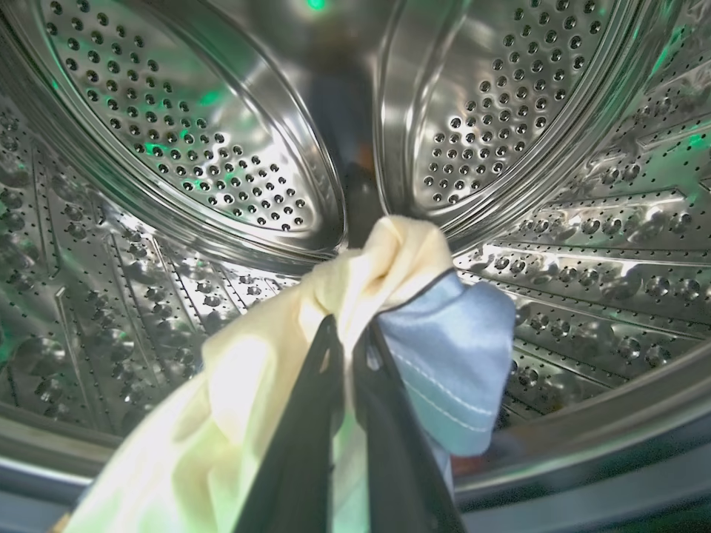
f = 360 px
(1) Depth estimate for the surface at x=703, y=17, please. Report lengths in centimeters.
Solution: 22 cm
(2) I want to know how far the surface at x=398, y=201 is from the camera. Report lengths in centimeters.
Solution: 38 cm
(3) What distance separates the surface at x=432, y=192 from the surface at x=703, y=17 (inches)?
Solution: 10 in
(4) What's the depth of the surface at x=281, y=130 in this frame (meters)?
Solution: 0.34 m
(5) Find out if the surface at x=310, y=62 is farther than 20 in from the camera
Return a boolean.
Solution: false
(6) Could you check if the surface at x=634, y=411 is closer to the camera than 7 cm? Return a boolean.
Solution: false
